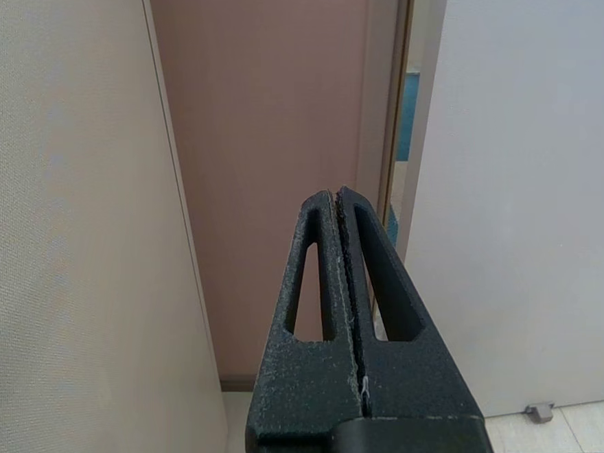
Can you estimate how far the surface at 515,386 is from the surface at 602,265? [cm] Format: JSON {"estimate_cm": 28.9}
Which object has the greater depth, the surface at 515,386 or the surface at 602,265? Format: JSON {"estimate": "surface at 515,386"}
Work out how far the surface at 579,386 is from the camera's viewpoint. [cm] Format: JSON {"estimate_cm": 83.5}
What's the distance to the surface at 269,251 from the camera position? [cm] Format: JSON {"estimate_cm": 72.8}
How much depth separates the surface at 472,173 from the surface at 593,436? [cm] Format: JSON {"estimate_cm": 27.7}
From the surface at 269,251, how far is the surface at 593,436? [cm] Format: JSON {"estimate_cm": 67.9}
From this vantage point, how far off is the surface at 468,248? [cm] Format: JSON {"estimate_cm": 60.2}
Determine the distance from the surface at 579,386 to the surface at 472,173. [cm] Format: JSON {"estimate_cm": 56.5}
